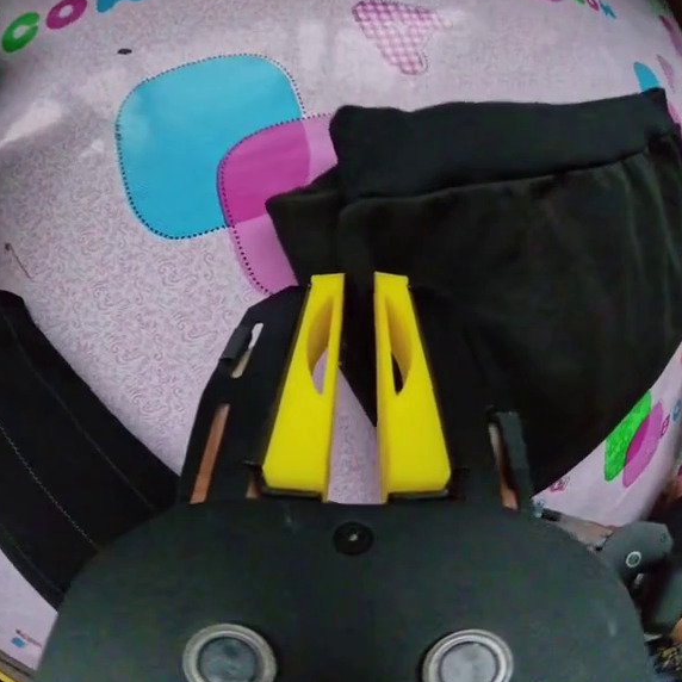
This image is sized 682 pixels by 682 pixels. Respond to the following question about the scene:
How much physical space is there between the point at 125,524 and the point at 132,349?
0.12 metres

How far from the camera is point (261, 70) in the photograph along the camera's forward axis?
0.641 ft

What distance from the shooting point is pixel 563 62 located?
0.26 metres

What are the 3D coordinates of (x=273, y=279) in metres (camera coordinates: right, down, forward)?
(-0.047, -0.042, 0.229)

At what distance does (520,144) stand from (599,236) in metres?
0.11

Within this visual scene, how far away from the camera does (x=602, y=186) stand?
0.22m

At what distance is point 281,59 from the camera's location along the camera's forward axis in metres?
0.20

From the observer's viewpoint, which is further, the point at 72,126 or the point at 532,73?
the point at 532,73

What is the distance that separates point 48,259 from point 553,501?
581 millimetres

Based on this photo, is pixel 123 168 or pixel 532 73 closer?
pixel 123 168

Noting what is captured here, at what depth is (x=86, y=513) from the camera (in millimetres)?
145

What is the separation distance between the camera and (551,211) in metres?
0.22

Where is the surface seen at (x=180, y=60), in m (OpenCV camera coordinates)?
(-0.125, -0.207, 0.178)

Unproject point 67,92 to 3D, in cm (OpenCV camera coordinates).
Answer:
(-21.9, -18.2, 15.9)

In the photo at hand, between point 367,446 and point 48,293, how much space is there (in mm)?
277

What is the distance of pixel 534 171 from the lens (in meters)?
0.21

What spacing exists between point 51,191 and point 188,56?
14.7 centimetres

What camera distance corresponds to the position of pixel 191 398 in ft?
0.76

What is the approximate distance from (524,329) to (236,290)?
22.0 centimetres

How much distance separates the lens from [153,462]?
0.696 feet
